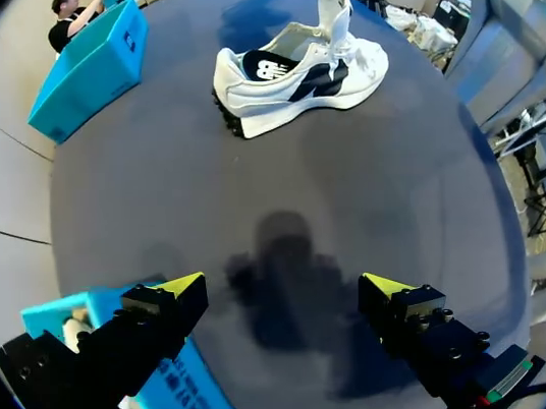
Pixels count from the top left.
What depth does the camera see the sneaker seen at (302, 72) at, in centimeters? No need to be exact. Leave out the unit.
21
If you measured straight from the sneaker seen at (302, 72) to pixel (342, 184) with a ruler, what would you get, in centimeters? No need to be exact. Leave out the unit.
15
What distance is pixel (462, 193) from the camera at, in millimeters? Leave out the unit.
250
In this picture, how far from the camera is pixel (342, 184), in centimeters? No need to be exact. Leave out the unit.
27
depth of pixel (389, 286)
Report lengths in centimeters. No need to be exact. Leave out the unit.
8
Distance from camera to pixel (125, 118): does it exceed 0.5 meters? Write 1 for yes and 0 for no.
0
